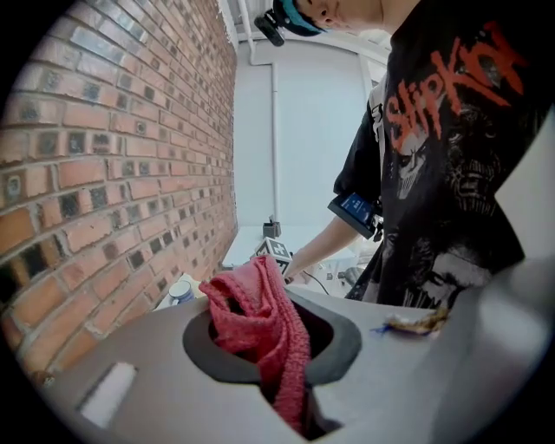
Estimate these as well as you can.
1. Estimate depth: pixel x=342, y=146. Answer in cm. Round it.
108 centimeters
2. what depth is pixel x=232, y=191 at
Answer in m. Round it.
1.14 meters
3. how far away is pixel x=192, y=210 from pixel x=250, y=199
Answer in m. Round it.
0.70 meters
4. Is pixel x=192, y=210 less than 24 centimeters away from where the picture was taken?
no
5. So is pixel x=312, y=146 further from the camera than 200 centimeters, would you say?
no
